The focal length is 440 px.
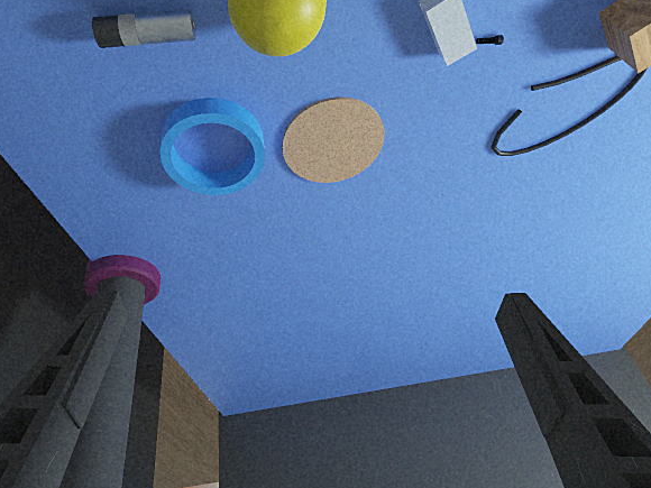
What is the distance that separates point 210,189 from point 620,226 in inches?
21.83

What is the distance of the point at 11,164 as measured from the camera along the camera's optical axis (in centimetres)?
38.9

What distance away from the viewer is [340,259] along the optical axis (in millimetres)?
591

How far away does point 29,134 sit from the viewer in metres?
0.369

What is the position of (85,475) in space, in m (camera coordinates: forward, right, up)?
(0.350, -0.197, -0.189)

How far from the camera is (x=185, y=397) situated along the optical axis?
2.547m

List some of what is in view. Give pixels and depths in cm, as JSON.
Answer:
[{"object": "coaster", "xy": [332, 139], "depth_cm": 42.9}, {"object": "bolt", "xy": [491, 40], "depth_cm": 37.6}, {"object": "ball", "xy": [276, 7], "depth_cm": 26.6}, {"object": "battery", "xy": [144, 28], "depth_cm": 30.2}, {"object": "block", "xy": [448, 22], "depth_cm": 34.3}]

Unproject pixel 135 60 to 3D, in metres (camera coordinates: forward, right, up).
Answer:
(0.337, -0.152, 0.147)

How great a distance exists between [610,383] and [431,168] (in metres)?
0.762

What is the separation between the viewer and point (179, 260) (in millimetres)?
538

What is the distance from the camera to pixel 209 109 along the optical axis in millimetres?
363

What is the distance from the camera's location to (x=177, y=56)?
1.122 ft

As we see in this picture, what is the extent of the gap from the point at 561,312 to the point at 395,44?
64.3cm

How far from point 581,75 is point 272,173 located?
0.302 m

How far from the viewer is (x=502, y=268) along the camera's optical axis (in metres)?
0.673
